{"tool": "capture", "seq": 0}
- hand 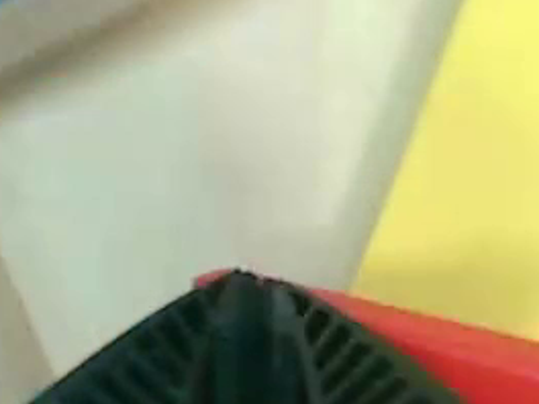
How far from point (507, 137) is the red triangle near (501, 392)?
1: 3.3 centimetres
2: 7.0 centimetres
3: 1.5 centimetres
1: 3.3 centimetres

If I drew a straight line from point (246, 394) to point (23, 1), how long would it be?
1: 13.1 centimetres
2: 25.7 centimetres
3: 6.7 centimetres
3: 6.7 centimetres

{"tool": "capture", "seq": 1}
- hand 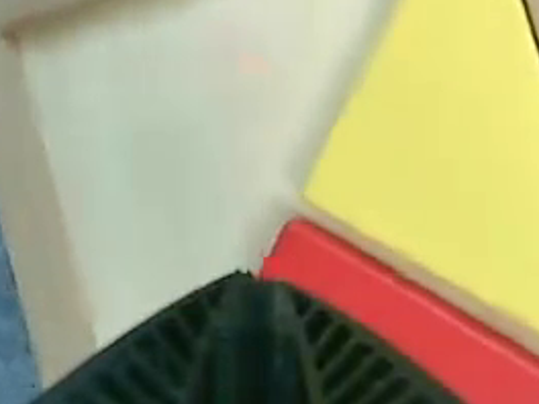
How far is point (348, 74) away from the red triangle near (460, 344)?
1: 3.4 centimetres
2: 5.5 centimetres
2: 5.5 centimetres

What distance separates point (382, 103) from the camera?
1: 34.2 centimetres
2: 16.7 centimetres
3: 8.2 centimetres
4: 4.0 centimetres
2: 16.7 centimetres

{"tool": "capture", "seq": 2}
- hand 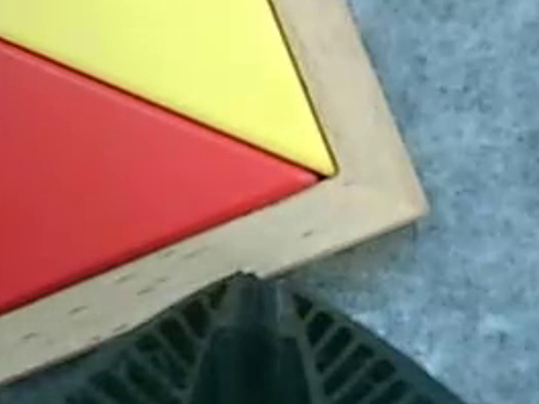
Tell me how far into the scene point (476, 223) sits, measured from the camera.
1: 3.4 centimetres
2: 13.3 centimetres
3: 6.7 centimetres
2: 13.3 centimetres

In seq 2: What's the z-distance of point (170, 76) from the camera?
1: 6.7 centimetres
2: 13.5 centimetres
2: 13.5 centimetres

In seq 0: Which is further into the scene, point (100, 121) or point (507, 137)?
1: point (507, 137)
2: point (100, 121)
2: point (100, 121)

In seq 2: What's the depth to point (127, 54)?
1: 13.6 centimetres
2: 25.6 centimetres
1: 13.6 centimetres

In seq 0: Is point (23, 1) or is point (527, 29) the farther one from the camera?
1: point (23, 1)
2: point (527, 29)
1: point (23, 1)

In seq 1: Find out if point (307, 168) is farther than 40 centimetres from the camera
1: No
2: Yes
1: No

